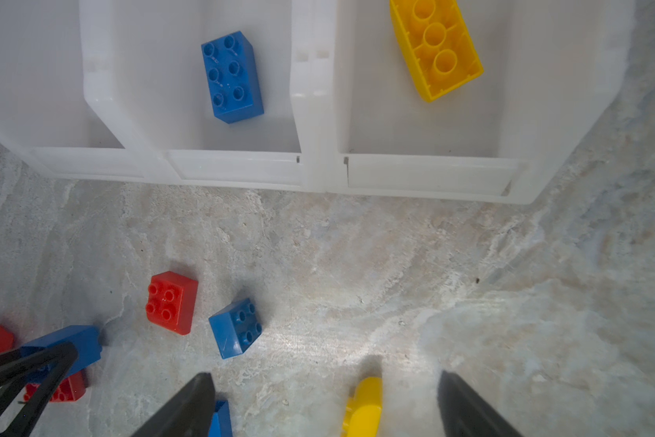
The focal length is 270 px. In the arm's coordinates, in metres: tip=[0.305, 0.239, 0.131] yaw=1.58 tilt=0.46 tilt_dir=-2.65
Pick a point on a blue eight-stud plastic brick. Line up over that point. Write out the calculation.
Blue eight-stud plastic brick: pixel (232, 75)
Going straight down, the gripper lands at: (358, 294)
Gap right in the picture ≈ -0.085 m
Gap up in the picture ≈ 0.148 m
Picture right, in the arm's axes = (cos(yaw), sin(yaw)) = (cos(1.58), sin(1.58)) = (-0.009, 1.000)
Picture up, in the arm's axes = (-sin(yaw), cos(yaw)) = (-1.000, -0.009)
Move = gap right × picture right + gap up × picture up = -0.085 × (-0.009, 1.000) + 0.148 × (-1.000, -0.009) = (-0.147, -0.086) m
New position = tip + move = (0.305, 0.239) + (-0.147, -0.086) = (0.158, 0.153) m
Length of the move = √((-0.147)² + (-0.086)²) = 0.170 m
Lined up already (within 0.02 m)? 0.170 ≥ 0.02, so no
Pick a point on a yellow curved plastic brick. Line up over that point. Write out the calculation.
Yellow curved plastic brick: pixel (362, 419)
Going straight down, the gripper lands at: (358, 294)
Gap right in the picture ≈ 0.006 m
Gap up in the picture ≈ -0.074 m
Picture right, in the arm's axes = (cos(yaw), sin(yaw)) = (cos(1.58), sin(1.58)) = (-0.009, 1.000)
Picture up, in the arm's axes = (-sin(yaw), cos(yaw)) = (-1.000, -0.009)
Move = gap right × picture right + gap up × picture up = 0.006 × (-0.009, 1.000) + (-0.074) × (-1.000, -0.009) = (0.074, 0.007) m
New position = tip + move = (0.305, 0.239) + (0.074, 0.007) = (0.379, 0.246) m
Length of the move = √(0.074² + 0.007²) = 0.074 m
Lined up already (within 0.02 m)? 0.074 ≥ 0.02, so no
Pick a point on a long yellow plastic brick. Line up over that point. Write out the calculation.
Long yellow plastic brick: pixel (433, 50)
Going straight down, the gripper lands at: (358, 294)
Gap right in the picture ≈ 0.046 m
Gap up in the picture ≈ 0.150 m
Picture right, in the arm's axes = (cos(yaw), sin(yaw)) = (cos(1.58), sin(1.58)) = (-0.009, 1.000)
Picture up, in the arm's axes = (-sin(yaw), cos(yaw)) = (-1.000, -0.009)
Move = gap right × picture right + gap up × picture up = 0.046 × (-0.009, 1.000) + 0.150 × (-1.000, -0.009) = (-0.150, 0.045) m
New position = tip + move = (0.305, 0.239) + (-0.150, 0.045) = (0.155, 0.284) m
Length of the move = √((-0.150)² + 0.045²) = 0.157 m
Lined up already (within 0.02 m)? 0.157 ≥ 0.02, so no
